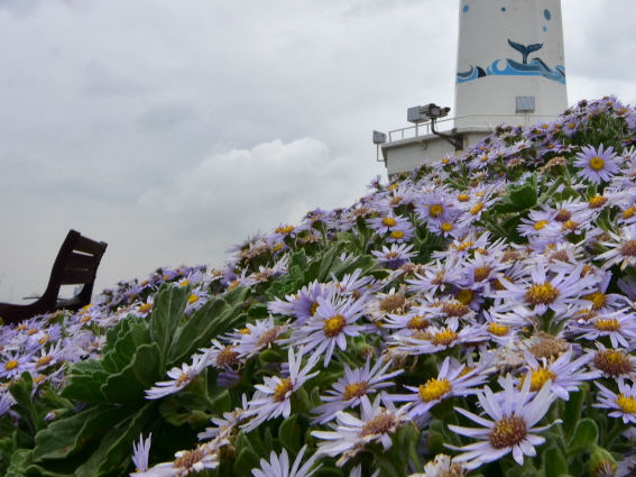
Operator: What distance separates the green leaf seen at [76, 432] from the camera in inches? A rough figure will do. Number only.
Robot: 22
